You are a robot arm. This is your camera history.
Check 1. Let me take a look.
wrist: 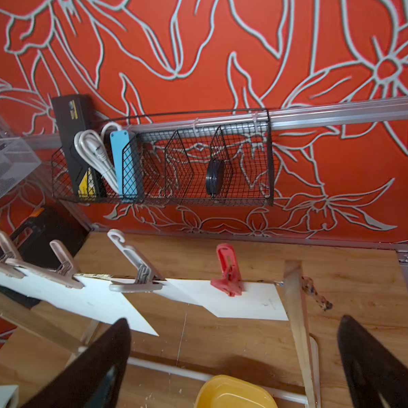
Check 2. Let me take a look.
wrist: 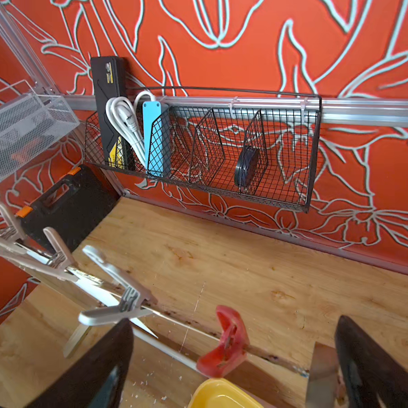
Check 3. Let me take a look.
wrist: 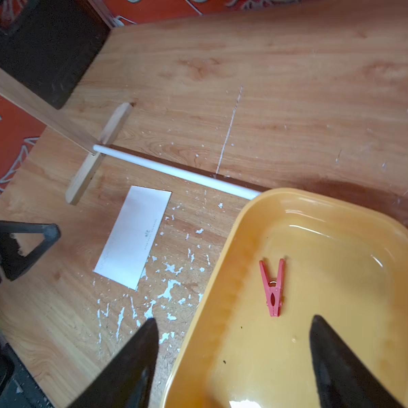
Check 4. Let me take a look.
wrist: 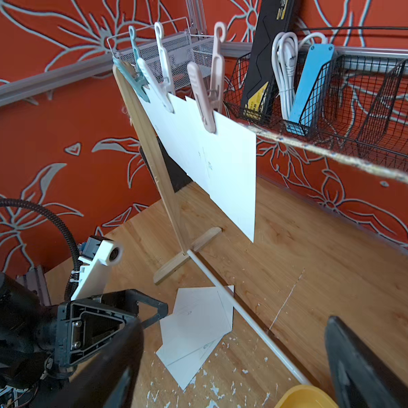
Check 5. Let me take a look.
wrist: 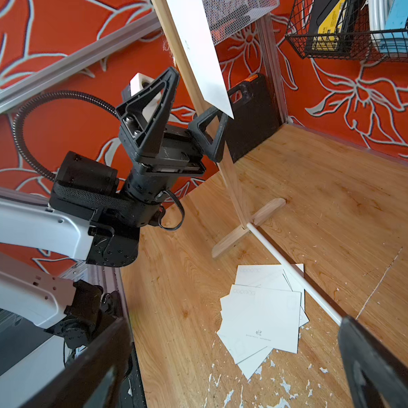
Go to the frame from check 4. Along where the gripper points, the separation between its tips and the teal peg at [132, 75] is 27 cm.
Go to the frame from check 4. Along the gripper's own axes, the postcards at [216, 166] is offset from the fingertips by 2 cm left, 0 cm up and 18 cm forward.
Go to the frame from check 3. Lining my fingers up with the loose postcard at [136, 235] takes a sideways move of 16 cm left.
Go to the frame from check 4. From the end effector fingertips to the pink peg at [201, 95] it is 17 cm.
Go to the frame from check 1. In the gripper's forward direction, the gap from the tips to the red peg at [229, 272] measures 7 cm.
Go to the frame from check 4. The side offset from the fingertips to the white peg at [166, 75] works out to 8 cm left.
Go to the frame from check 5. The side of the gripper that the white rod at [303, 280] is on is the right.
